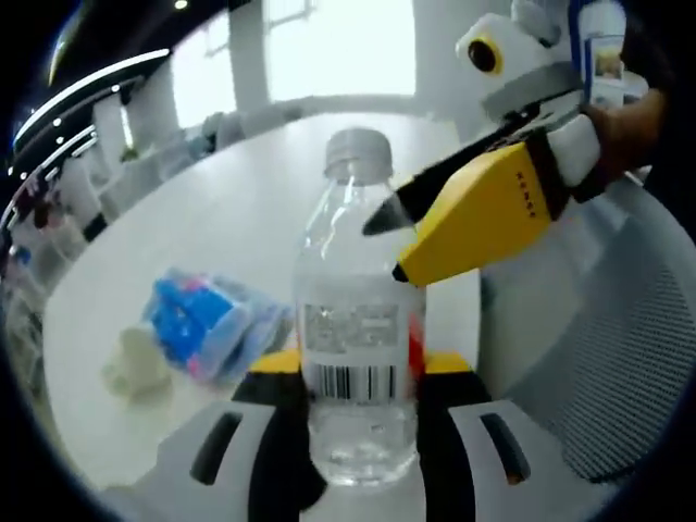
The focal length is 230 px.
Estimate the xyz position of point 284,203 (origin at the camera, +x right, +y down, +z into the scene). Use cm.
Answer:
(-15.1, -10.7, 45.1)

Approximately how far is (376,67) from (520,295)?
2.48m

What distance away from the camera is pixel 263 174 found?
600 mm

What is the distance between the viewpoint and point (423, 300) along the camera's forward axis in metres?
0.09

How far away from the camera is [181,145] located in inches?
66.71

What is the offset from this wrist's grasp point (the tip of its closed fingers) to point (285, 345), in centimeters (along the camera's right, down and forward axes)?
(-7.2, 4.2, 9.4)

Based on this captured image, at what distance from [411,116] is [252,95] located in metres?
2.22

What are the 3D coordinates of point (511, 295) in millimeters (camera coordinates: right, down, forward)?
(191, 49, 238)

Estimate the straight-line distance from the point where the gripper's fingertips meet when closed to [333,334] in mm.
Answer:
55

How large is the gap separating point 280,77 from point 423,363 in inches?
121.68

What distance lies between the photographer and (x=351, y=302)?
2.96 inches

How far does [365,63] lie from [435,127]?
1.43 m

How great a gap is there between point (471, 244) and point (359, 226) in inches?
1.59

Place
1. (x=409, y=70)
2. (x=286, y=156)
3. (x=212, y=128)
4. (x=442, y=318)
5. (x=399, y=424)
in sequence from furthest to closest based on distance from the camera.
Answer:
(x=212, y=128) > (x=409, y=70) > (x=286, y=156) > (x=442, y=318) > (x=399, y=424)

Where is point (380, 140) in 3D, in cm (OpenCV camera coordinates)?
(1.0, -5.3, 9.7)

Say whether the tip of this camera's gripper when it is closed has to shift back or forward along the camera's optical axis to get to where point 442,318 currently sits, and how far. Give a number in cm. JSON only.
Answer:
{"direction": "forward", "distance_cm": 11.4}

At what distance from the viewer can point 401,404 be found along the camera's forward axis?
0.07 metres

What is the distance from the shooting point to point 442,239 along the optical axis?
7.2 cm

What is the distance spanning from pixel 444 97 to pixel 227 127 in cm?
213.8

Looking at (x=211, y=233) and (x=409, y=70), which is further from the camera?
(x=409, y=70)

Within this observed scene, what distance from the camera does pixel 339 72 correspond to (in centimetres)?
188.4

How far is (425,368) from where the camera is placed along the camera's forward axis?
0.09m

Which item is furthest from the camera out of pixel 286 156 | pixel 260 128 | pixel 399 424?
pixel 260 128

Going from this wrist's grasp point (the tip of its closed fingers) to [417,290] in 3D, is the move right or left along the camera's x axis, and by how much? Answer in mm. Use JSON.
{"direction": "right", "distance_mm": 24}

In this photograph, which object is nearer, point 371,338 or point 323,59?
point 371,338

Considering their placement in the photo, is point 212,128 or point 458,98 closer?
point 458,98

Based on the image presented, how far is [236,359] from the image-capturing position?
0.19 meters
